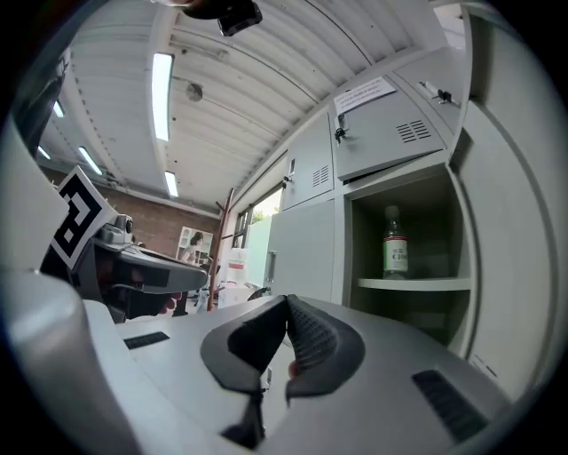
lens-to-surface at <312, 131> distance (m): 0.537
the surface at <200, 153> observed depth (m): 2.077
line length the surface at <366, 248> to the surface at <345, 190> (m): 0.172
the surface at <200, 153> → the surface at <312, 131> length (m): 2.529
range the surface at <180, 170> to the surface at <251, 215> (m): 2.074
